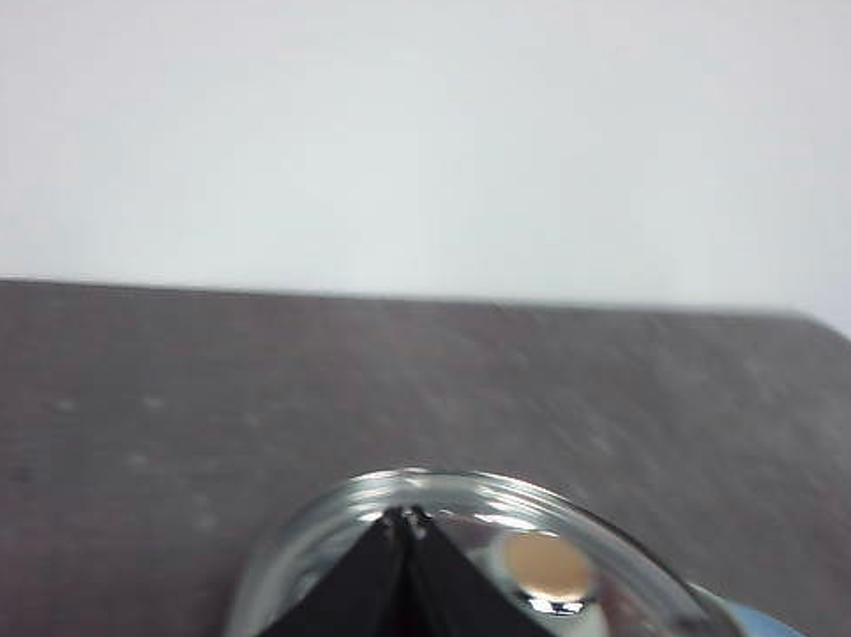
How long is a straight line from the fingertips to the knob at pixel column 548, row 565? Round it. Approximately 20 centimeters.
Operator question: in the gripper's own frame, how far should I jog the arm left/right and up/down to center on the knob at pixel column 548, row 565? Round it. 6 centimeters right / 11 centimeters down.
